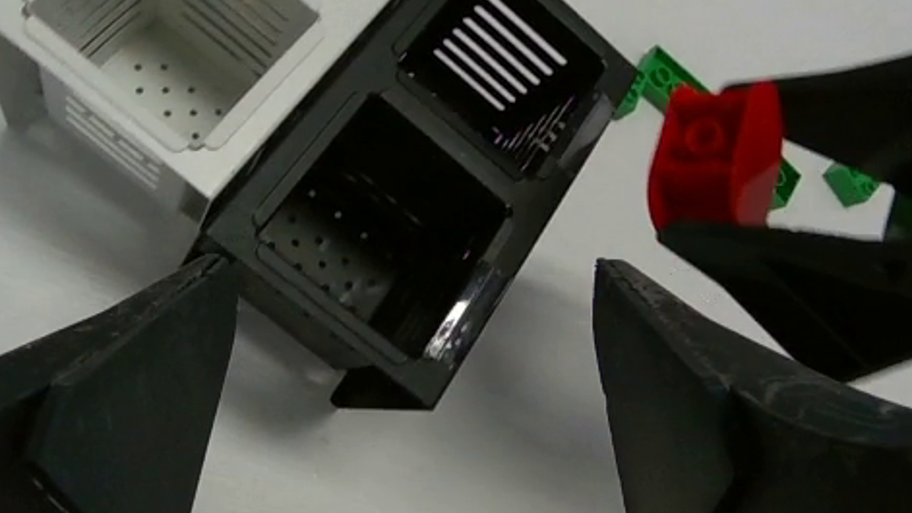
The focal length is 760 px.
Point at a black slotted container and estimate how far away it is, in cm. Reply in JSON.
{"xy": [390, 211], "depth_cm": 38.2}
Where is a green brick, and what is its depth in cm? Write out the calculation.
Pixel: (847, 190)
Opposite edges: (833, 166), (867, 201)
Apparent size = √((867 - 833)² + (201 - 166)²) = 49 px
Physical size ≈ 3.6 cm
Depth = focal length × physical size / apparent size = 760 × 3.6 / 49 = 55.8 cm
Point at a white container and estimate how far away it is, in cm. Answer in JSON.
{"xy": [171, 18], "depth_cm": 37.8}
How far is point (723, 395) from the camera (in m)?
0.080
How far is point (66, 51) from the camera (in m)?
0.260
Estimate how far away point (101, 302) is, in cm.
36.3
